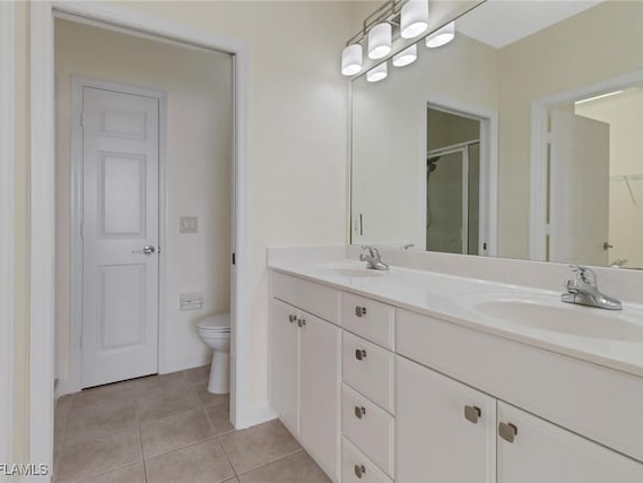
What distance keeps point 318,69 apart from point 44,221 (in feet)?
5.02

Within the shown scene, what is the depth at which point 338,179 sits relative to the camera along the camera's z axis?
6.83 feet

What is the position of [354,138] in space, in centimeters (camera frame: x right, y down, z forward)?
(20, -62, 208)

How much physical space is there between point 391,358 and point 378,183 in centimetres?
119

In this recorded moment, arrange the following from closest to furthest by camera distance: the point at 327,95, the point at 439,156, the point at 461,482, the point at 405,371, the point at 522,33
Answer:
the point at 461,482
the point at 405,371
the point at 522,33
the point at 439,156
the point at 327,95

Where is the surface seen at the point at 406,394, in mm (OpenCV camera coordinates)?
(244, 437, 978)

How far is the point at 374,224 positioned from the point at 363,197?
19 centimetres

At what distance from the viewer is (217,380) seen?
2160mm

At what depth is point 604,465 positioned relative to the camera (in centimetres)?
58

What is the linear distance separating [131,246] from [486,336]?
228cm

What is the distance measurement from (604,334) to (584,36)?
0.95 metres

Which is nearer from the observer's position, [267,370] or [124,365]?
[267,370]

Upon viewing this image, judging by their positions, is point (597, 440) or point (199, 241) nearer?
point (597, 440)

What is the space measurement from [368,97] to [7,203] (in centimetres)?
172

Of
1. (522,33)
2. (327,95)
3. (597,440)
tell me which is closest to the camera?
(597,440)

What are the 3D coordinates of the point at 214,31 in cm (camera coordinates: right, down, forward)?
(-52, -102, 168)

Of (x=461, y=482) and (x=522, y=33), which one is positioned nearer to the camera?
(x=461, y=482)

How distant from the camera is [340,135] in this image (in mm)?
2085

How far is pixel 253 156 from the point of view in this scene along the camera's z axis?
5.86ft

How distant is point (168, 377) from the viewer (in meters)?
2.39

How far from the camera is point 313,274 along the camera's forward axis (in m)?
1.51

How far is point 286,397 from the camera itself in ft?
5.48

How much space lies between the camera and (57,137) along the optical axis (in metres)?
2.11
